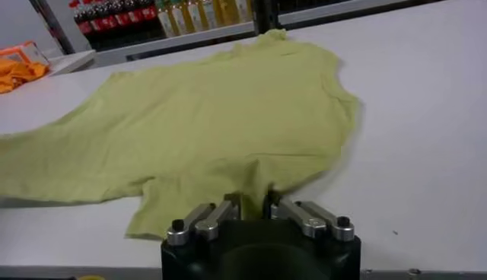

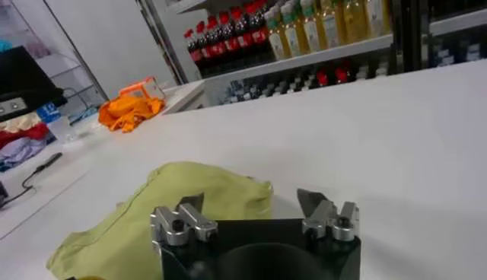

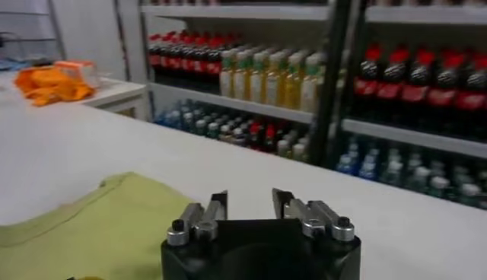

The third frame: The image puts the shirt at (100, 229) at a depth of 32.2 cm.
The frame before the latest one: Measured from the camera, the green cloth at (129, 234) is 29.6 cm away.
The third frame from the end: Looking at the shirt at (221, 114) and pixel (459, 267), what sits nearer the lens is pixel (459, 267).
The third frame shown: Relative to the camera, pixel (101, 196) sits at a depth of 37.9 cm.
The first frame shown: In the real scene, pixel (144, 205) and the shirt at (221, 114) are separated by 16.7 cm, point to point.
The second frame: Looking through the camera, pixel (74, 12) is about 236.0 cm away.
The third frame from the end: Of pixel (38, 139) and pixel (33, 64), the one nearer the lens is pixel (38, 139).
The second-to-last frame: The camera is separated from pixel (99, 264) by 27.3 cm.
